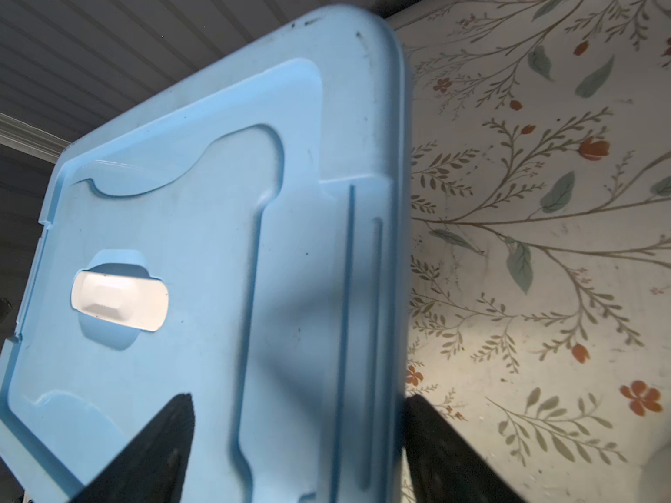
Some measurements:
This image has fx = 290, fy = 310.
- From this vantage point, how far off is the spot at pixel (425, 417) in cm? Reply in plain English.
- The distance between the lens and the spot at pixel (425, 417) is 8.8cm.
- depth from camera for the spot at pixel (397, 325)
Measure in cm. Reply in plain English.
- In camera coordinates, the spot at pixel (397, 325) has a depth of 9.2cm.
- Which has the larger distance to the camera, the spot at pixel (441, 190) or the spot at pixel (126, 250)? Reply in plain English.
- Of the spot at pixel (441, 190) and the spot at pixel (126, 250), the more remote from the camera is the spot at pixel (441, 190).
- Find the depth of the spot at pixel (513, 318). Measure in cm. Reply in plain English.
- From where the picture was taken, the spot at pixel (513, 318) is about 23.0cm away.
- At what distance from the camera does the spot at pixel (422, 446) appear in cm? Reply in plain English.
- The estimated depth of the spot at pixel (422, 446) from the camera is 8.7cm.
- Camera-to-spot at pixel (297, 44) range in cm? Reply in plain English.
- From the look of it, the spot at pixel (297, 44) is 11.9cm from the camera.
